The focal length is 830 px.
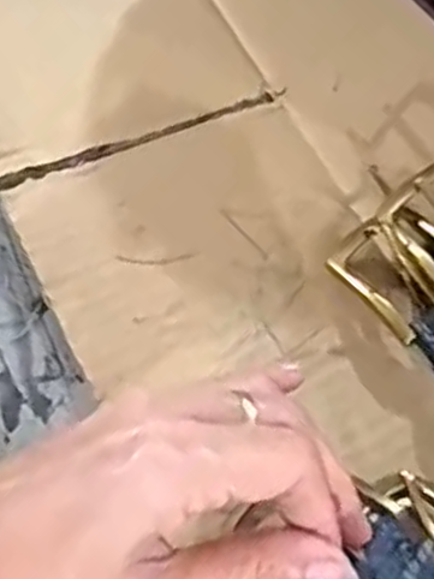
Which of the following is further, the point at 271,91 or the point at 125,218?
the point at 271,91

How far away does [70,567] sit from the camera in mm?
231

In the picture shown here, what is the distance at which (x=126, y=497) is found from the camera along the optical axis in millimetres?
228

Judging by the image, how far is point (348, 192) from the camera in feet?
1.311

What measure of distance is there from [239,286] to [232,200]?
43 mm

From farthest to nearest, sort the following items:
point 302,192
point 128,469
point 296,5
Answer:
1. point 296,5
2. point 302,192
3. point 128,469

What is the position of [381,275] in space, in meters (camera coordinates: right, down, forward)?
(0.072, -0.007, 0.379)

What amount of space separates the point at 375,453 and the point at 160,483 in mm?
140

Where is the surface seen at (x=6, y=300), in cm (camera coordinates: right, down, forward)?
(-8.9, 0.5, 34.4)

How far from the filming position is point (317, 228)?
1.264 feet

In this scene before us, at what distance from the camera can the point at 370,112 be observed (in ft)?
1.365

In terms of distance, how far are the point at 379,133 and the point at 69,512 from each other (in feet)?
0.848

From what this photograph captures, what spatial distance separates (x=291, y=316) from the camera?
14.25 inches

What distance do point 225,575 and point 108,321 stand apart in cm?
12.6

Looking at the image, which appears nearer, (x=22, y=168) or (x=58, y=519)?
(x=58, y=519)

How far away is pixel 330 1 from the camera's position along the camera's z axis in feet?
1.454

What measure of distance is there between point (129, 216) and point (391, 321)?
12.2 cm

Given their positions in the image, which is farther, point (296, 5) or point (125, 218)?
point (296, 5)

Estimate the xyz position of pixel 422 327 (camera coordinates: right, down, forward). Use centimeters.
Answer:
(8.3, 1.4, 35.0)

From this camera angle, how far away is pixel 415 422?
35.6 centimetres

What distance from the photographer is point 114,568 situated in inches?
9.08

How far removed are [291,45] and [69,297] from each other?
7.27 inches

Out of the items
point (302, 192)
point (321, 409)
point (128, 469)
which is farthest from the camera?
point (302, 192)
